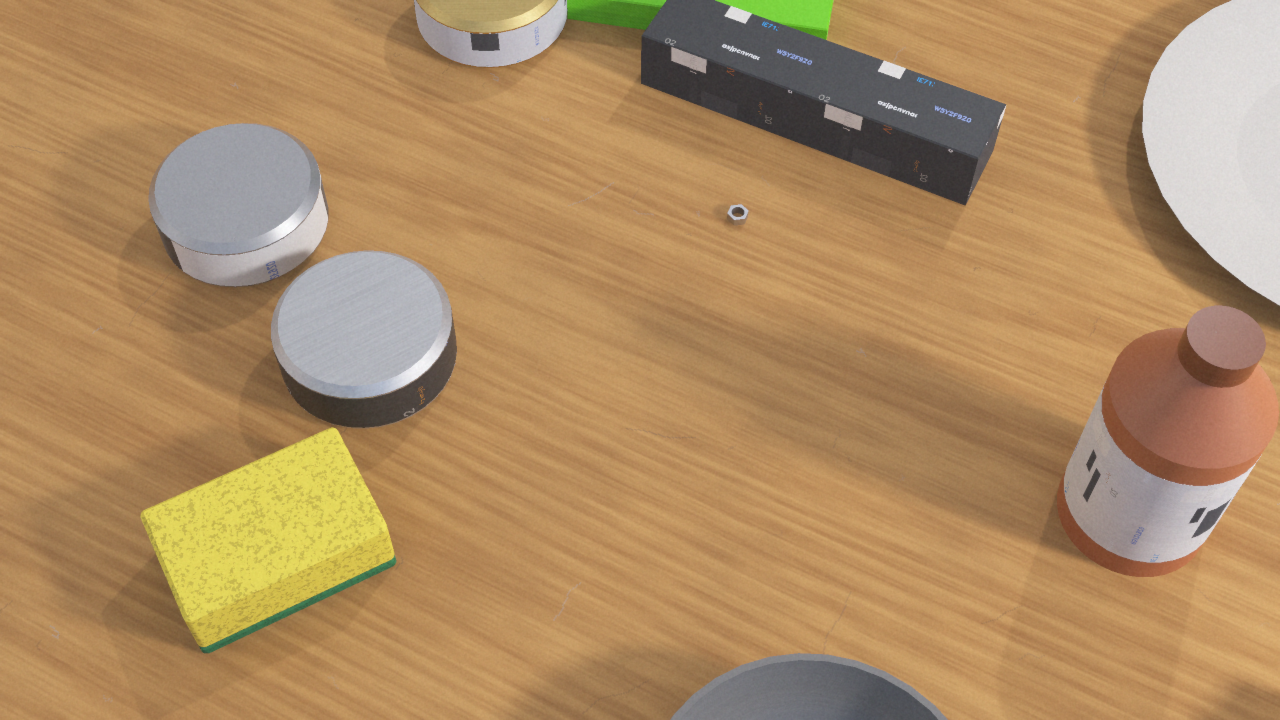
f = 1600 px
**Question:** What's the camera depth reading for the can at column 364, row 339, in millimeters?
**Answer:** 742 millimeters

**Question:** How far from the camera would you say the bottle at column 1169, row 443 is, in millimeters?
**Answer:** 634 millimeters

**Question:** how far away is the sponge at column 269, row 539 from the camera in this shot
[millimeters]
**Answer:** 683 millimeters

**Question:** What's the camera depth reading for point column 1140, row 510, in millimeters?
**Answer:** 671 millimeters

